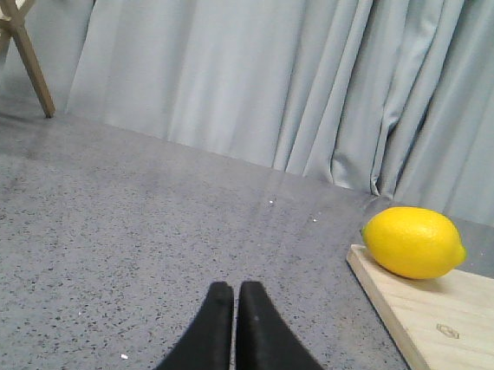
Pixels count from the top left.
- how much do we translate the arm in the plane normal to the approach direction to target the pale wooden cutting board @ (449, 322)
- 17.3 cm to the right, then 14.8 cm down
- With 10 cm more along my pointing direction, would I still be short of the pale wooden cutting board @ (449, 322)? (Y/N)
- Y
